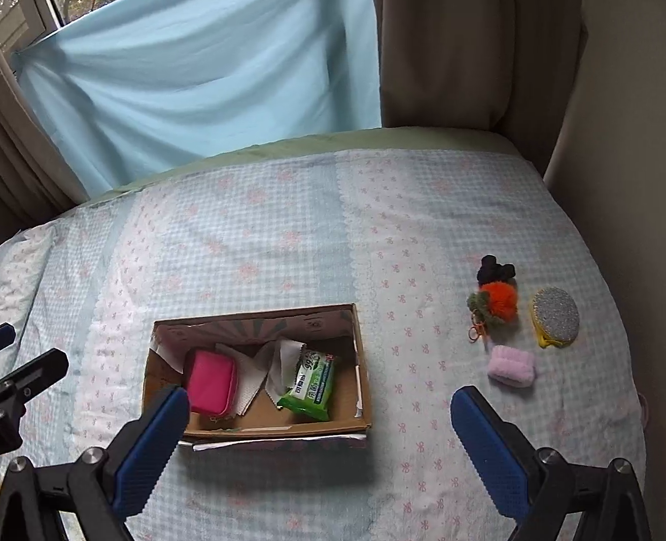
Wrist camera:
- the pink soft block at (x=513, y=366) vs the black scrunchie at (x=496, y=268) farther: the black scrunchie
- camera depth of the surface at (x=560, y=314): 43.7 centimeters
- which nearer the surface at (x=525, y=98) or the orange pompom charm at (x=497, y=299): the orange pompom charm at (x=497, y=299)
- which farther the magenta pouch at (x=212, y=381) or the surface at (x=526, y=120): the surface at (x=526, y=120)
